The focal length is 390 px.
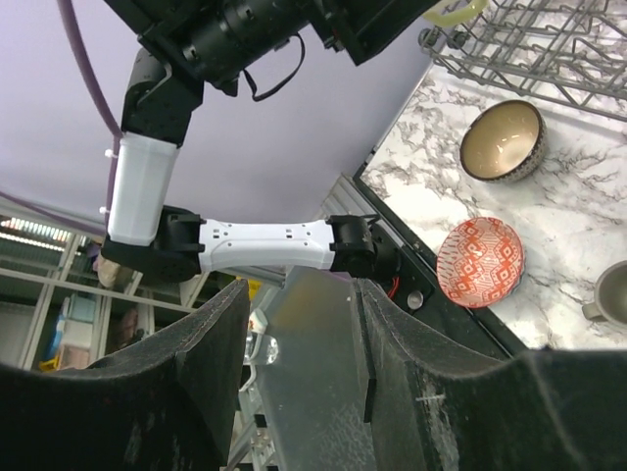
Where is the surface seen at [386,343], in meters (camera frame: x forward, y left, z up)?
(0.085, -0.016, -0.023)

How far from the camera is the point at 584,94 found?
1.600ft

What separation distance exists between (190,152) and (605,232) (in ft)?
2.182

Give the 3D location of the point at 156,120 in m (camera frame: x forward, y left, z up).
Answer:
(0.353, 0.148, 0.109)

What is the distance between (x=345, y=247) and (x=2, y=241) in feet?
8.803

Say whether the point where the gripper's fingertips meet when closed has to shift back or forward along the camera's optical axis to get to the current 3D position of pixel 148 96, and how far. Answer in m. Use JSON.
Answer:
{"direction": "forward", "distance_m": 0.181}

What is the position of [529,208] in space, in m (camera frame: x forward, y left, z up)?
(0.504, -0.282, 0.039)

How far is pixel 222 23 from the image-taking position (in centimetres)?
30.2

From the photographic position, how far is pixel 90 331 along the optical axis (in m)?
2.317

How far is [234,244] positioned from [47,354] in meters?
2.183

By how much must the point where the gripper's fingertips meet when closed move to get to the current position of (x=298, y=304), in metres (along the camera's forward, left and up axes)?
(0.726, 0.036, -0.131)

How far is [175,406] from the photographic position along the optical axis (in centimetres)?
7.5

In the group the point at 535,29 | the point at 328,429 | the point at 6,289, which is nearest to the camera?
the point at 535,29

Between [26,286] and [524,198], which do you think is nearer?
[524,198]

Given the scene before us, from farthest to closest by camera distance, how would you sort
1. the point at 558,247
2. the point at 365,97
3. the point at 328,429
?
the point at 365,97 → the point at 328,429 → the point at 558,247

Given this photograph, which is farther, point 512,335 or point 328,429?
point 328,429

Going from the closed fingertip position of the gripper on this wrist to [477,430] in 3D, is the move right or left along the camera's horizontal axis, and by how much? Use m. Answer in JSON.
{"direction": "right", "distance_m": 0.025}

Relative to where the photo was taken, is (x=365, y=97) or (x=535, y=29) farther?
(x=365, y=97)

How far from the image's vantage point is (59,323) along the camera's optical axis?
2.252m

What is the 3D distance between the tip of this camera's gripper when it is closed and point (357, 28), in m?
0.222

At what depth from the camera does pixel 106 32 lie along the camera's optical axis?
0.575 m

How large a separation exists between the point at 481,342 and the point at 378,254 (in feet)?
0.659

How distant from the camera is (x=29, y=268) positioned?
2340 millimetres

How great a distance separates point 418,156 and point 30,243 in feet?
8.764

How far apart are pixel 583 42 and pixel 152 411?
64.9 cm

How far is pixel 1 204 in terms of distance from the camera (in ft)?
2.133

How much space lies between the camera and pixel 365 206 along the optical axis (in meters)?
0.780
